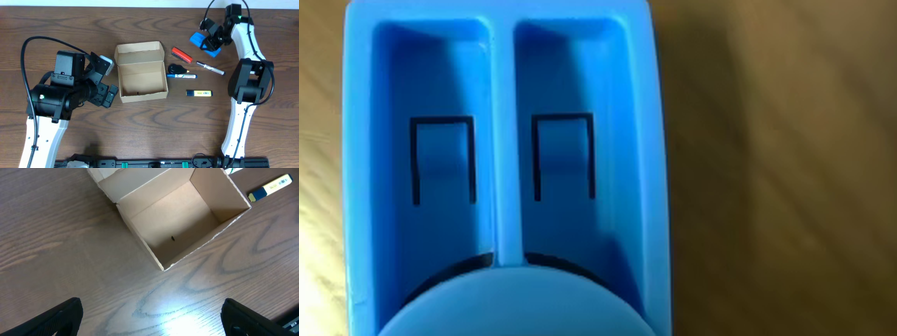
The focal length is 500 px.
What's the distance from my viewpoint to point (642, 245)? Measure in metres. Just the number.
0.084
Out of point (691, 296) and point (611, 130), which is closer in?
point (611, 130)
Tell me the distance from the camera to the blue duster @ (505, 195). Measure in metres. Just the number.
0.078
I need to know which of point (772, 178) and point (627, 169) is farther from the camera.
point (772, 178)
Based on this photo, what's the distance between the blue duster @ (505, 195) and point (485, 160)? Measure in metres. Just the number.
0.013
